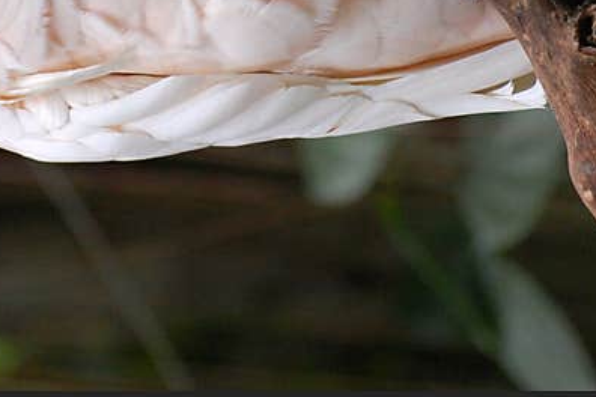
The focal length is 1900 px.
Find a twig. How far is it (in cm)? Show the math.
Position in the image: (113, 275)
Edges: (35, 161), (185, 387)
Size in pixels = √((185 - 35)² + (387 - 161)²) = 271 px
Physical size ≈ 13.4 cm
Distance = focal length × physical size / size in pixels = 1900 × 13.4 / 271 = 93.9 cm
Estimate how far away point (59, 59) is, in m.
0.509
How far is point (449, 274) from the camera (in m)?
0.804
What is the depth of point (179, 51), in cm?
50.7
